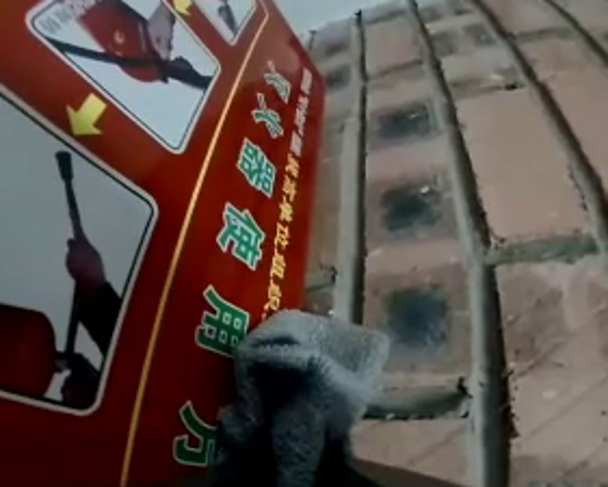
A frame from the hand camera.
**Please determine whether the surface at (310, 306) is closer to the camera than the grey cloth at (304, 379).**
no

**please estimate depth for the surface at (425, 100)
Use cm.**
21.5 cm

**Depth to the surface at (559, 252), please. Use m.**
0.120 m

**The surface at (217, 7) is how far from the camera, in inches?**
5.7 in

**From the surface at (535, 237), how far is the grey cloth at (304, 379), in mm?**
118 mm

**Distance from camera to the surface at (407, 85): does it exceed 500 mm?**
no

